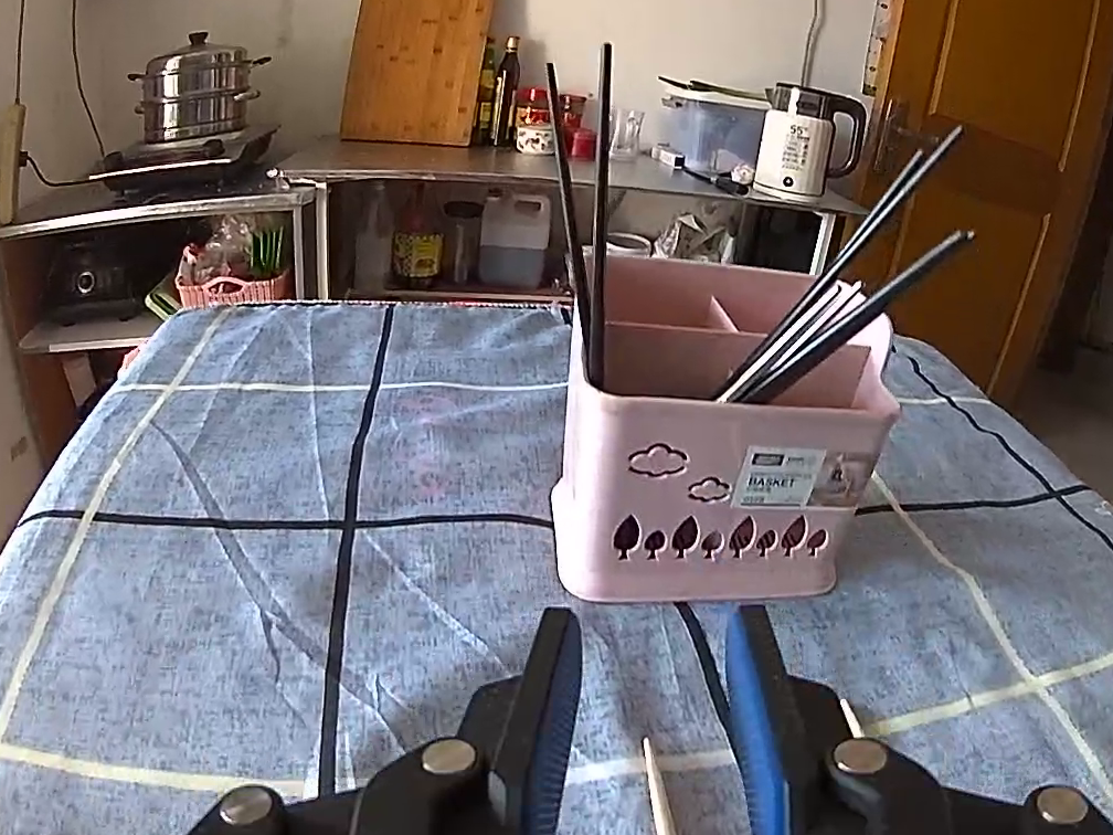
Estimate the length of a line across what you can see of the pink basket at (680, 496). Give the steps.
Real span ≈ 17.0 cm
Opposite edges: (707, 599), (750, 268)
Span in pixels = √((750 - 707)² + (599 - 268)²) = 334 px
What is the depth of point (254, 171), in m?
1.087
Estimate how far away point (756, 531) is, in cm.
31.7
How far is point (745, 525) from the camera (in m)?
0.317
